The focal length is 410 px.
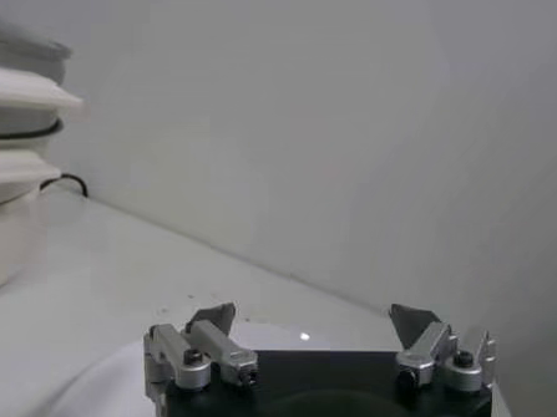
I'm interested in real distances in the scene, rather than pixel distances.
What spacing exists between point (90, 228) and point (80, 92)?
22.5 centimetres

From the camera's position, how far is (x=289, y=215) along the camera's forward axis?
0.57 metres

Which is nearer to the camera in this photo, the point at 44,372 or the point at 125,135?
the point at 44,372

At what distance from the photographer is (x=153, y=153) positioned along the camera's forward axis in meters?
0.62

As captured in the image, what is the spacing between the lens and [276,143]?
563 millimetres

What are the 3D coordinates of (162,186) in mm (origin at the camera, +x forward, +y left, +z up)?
(625, 175, 34)

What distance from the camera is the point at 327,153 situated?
1.787ft

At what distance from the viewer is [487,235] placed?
1.644 ft

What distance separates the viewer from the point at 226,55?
564 millimetres

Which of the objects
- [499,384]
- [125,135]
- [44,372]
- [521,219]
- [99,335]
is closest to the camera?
[44,372]

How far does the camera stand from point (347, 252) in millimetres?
560

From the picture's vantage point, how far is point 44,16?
0.63m

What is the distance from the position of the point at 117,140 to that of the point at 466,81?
49.7cm

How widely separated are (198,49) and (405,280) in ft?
1.40

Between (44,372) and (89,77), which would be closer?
(44,372)

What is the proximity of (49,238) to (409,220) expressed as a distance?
45.0 centimetres

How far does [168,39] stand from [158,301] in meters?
0.37

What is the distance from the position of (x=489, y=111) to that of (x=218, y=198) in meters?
0.38

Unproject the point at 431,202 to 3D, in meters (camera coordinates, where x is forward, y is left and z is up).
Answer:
(0.515, -0.197, 0.008)

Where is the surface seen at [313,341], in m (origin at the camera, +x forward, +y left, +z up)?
(0.452, -0.039, -0.149)

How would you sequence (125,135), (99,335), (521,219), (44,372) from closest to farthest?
(44,372) → (99,335) → (521,219) → (125,135)

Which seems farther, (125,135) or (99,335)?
(125,135)

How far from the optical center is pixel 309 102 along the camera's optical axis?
54.0 centimetres
